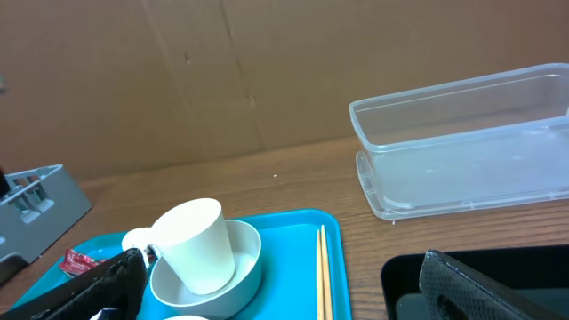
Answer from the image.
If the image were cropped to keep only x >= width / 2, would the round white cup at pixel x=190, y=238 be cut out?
Yes
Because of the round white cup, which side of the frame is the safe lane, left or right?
Right
